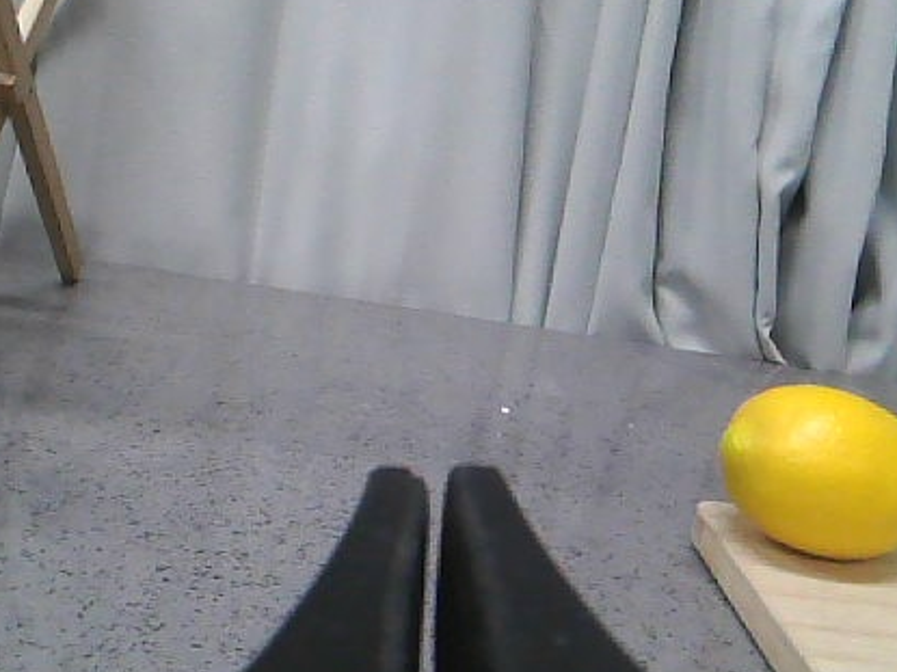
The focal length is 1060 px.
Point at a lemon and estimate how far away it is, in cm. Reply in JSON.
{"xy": [826, 469], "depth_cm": 38.8}
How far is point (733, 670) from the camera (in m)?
0.36
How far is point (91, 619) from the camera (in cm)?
33.0
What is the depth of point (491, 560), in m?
0.09
